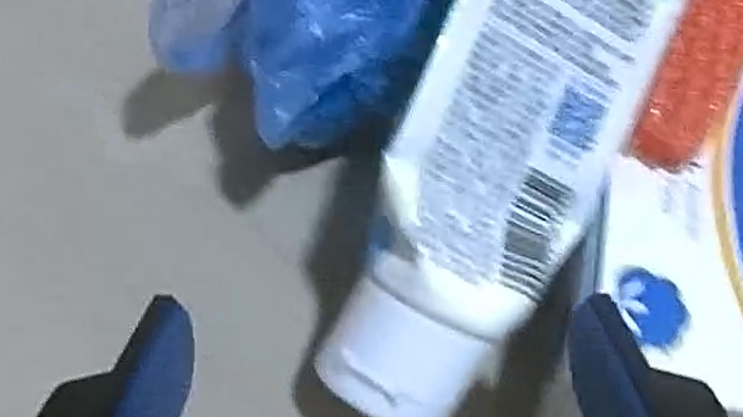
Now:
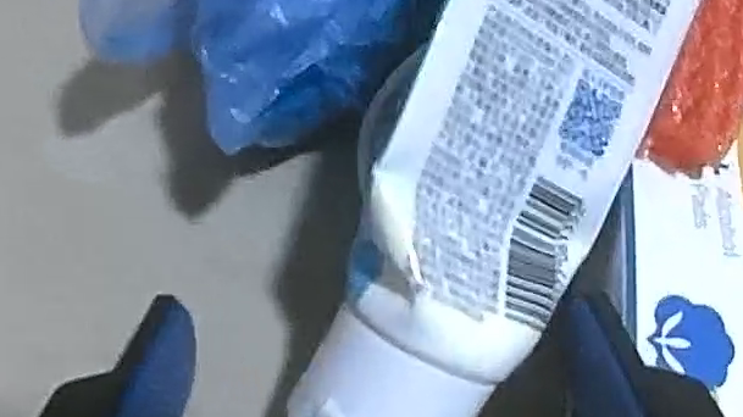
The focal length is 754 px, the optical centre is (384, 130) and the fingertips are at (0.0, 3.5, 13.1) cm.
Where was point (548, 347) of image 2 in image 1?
[542, 320]
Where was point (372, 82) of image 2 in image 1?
[397, 91]
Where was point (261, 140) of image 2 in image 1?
[300, 140]
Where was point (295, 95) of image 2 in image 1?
[331, 101]
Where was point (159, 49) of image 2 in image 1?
[215, 62]
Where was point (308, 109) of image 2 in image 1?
[342, 114]
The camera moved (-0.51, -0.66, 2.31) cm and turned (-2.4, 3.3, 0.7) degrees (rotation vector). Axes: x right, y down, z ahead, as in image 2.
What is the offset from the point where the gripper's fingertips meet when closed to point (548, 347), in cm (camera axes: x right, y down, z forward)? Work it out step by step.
Same point in image 1: (542, 320)
Lens distortion: small
Corrected for the turn = (542, 320) rotated by (2.4, -3.3, -0.7) degrees = (498, 283)
Parallax in y = 283 - 347 = -64 px
Pixels from centre = 283 - 130 = 153 px
Depth = (focal length × move down - pixels from centre × move ahead) / parallax = (754 × (-0.66) - 153 × 2.31) / (-64) = (-497.64 - 353.43) / (-64) = -851.07 / (-64) = 13.3 cm
Right of the camera ≈ 3.0 cm
Down from the camera ≈ 4.0 cm
From the fingertips = (right, down, depth) - fingertips = (3.0, 4.0, 13.3) - (0.0, 3.5, 13.1) = (3.0, 0.5, 0.2) cm
If I closed now, would that point be between the fingertips? maybe
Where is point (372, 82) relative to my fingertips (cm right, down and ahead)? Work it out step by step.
Same point in image 1: (397, 91)
Lens distortion: small
Corrected for the turn = (397, 91) rotated by (2.4, -3.3, -0.7) degrees = (353, 59)
Parallax in y = 59 - 82 = -23 px
Pixels from centre = 59 - 130 = -71 px
Depth = (focal length × move down - pixels from centre × move ahead) / parallax = (754 × (-0.66) - (-71) × 2.31) / (-23) = (-497.64 - (-164.01)) / (-23) = -333.63 / (-23) = 14.5 cm
Right of the camera = (x - centre x) × depth / focal length = (372 - 384) × 14.5 / 754 = -0.2 cm
Down from the camera = (y - centre y) × depth / focal length = (82 - 130) × 14.5 / 754 = -0.9 cm
From the fingertips = (right, down, depth) - fingertips = (-0.2, -0.9, 14.5) - (0.0, 3.5, 13.1) = (-0.2, -4.4, 1.4) cm
If I closed now, would that point be between the fingertips? no
